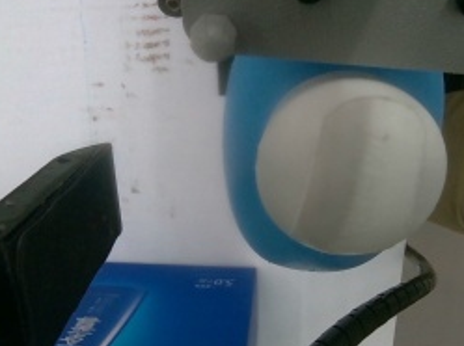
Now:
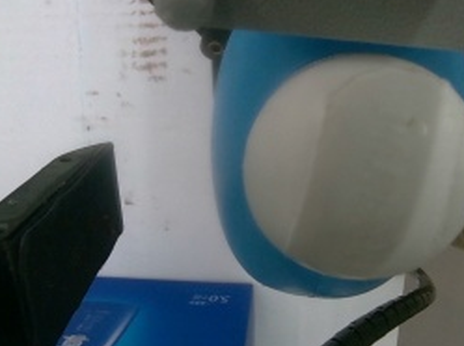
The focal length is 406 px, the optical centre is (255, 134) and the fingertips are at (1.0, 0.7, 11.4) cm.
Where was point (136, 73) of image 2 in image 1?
[140, 64]
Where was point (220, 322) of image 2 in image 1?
[224, 306]
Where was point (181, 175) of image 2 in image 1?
[185, 164]
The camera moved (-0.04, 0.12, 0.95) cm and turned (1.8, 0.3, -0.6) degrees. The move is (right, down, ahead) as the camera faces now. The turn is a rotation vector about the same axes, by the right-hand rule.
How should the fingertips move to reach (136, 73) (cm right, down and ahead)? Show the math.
Same point in image 1: (140, 64)
Lens distortion: small
Corrected for the turn = (140, 64) rotated by (-1.8, -0.3, 0.6) degrees = (139, 76)
Shift in x = 139 - 136 = 3 px, too small to triangulate
Depth ≈ 35.1 cm
Right of the camera = (x - centre x) × depth / focal length = (136 - 255) × 35.1 / 406 = -10.3 cm
Down from the camera = (y - centre y) × depth / focal length = (73 - 134) × 35.1 / 406 = -5.3 cm
Offset = (right, down, depth) - fingertips = (-10.3, -5.3, 35.1) - (1.0, 0.7, 11.4) = (-11.3, -6.0, 23.7) cm
If I closed now, would that point be between the fingertips? no
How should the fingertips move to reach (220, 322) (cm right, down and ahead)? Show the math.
Same point in image 1: (224, 306)
Lens distortion: small
Corrected for the turn = (224, 306) rotated by (-1.8, -0.3, 0.6) degrees = (220, 321)
Shift in y = 321 - 322 = -1 px, too small to triangulate
Depth ≈ 31.9 cm
Right of the camera = (x - centre x) × depth / focal length = (220 - 255) × 31.9 / 406 = -2.8 cm
Down from the camera = (y - centre y) × depth / focal length = (322 - 134) × 31.9 / 406 = 14.8 cm
Offset = (right, down, depth) - fingertips = (-2.8, 14.8, 31.9) - (1.0, 0.7, 11.4) = (-3.8, 14.1, 20.5) cm
If I closed now, would that point be between the fingertips? no
